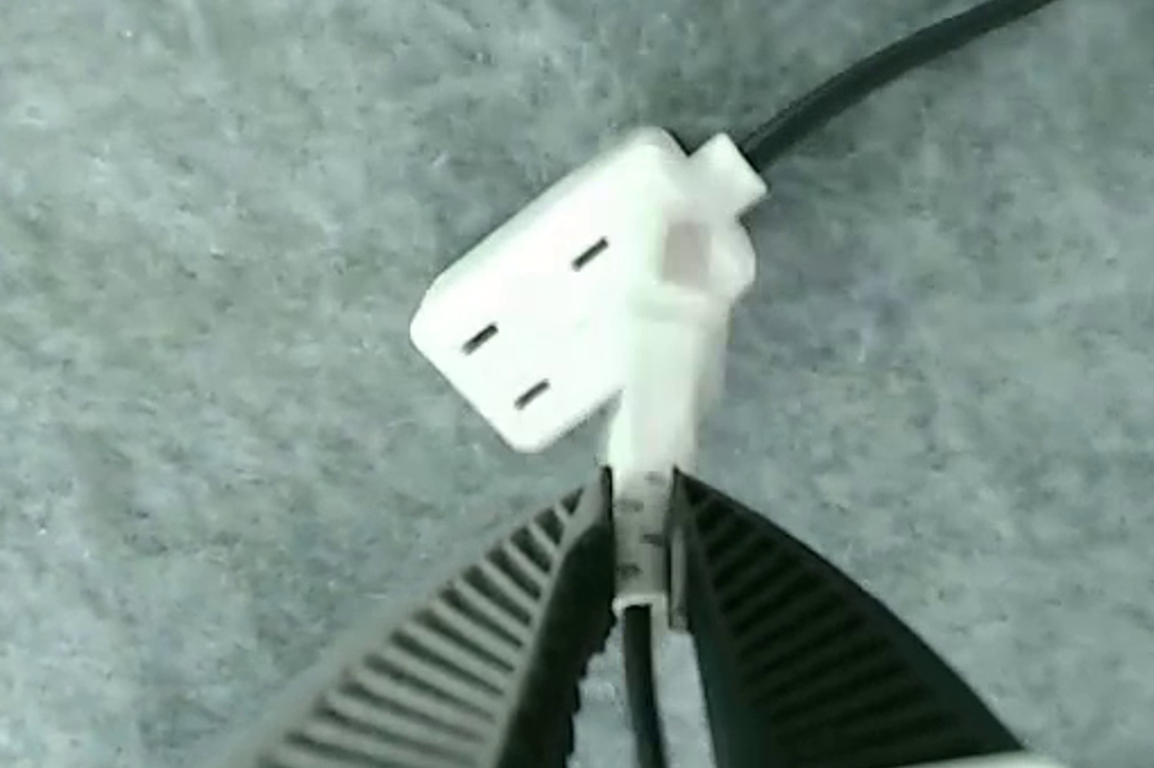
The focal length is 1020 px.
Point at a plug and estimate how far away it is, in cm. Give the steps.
Pixel: (520, 325)
Opposite edges: (460, 393), (739, 150)
Size in pixels = √((739 − 460)² + (393 − 150)²) = 370 px
True size ≈ 5.8 cm
Depth = focal length × true size / size in pixels = 1020 × 5.8 / 370 = 16.0 cm
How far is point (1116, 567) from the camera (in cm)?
19.8
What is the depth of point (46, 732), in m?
0.218
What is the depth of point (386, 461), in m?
0.189
